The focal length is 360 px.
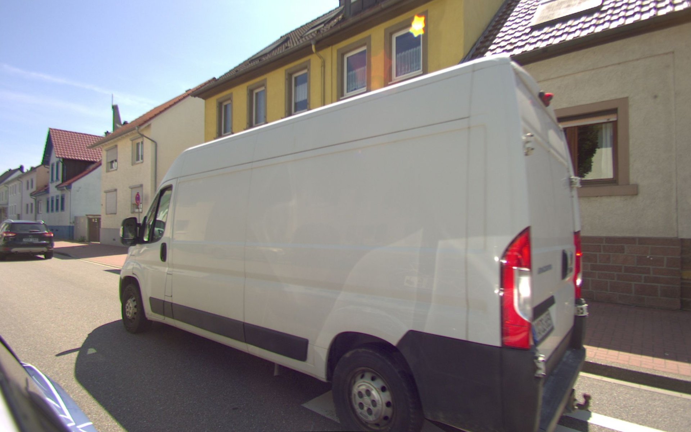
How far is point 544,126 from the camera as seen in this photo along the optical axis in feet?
5.74

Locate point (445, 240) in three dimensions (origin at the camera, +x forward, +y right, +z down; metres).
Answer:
(2.00, 0.58, 0.14)

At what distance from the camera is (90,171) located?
3040 cm

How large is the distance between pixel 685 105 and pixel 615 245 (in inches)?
23.6

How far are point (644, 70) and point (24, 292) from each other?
10.6 meters

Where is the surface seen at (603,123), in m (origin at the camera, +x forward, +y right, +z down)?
(1.61, 1.18, -0.40)

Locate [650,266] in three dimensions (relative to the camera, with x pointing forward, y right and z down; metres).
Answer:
(1.42, 1.23, 0.20)

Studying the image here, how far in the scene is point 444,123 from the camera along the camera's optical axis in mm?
2118

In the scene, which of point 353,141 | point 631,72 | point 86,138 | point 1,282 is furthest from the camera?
point 86,138

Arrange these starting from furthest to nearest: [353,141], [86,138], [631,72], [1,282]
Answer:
[86,138] > [1,282] > [353,141] > [631,72]

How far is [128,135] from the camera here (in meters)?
20.7

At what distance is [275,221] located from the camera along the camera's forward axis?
296 centimetres

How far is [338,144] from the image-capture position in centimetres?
263

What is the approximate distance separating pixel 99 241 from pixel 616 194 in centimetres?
2904

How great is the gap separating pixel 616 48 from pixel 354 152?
4.90 ft

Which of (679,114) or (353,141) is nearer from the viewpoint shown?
(679,114)

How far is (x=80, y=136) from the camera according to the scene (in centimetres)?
3443

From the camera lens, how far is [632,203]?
1.51 meters

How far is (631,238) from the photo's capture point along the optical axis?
1481 mm

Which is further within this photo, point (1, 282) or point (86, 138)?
point (86, 138)

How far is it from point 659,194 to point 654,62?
22.1 inches

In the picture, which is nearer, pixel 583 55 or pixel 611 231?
pixel 611 231

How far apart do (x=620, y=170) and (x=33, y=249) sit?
1888 centimetres
